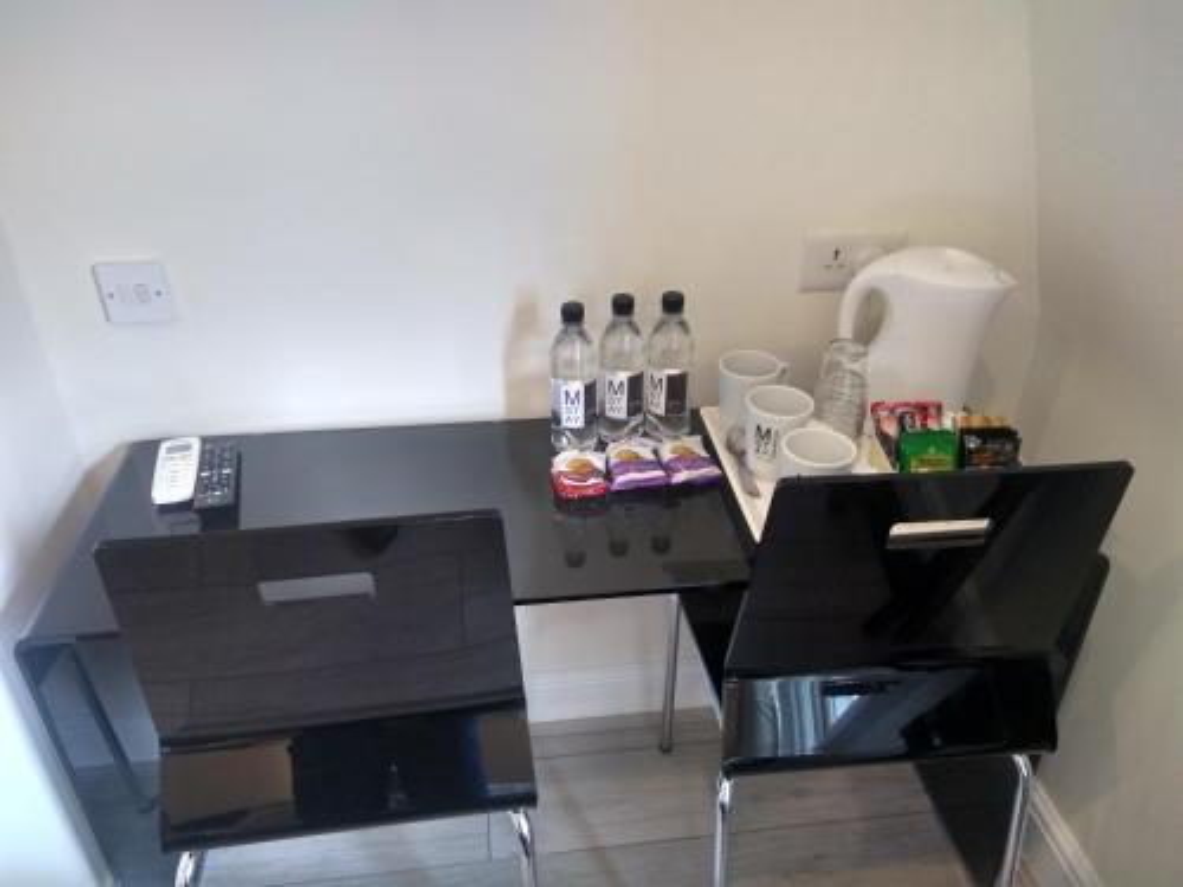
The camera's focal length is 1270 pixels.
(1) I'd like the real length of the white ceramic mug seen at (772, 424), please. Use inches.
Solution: That's around 4.6 in.
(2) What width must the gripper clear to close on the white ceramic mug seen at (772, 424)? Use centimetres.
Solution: 7.1 cm wide.
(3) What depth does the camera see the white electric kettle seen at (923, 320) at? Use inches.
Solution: I'd estimate 63.2 in.
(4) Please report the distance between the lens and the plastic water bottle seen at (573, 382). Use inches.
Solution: It's about 64.8 in away.
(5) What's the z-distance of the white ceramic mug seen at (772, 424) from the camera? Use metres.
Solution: Estimated at 1.582 m.
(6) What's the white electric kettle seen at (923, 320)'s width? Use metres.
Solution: 0.221 m
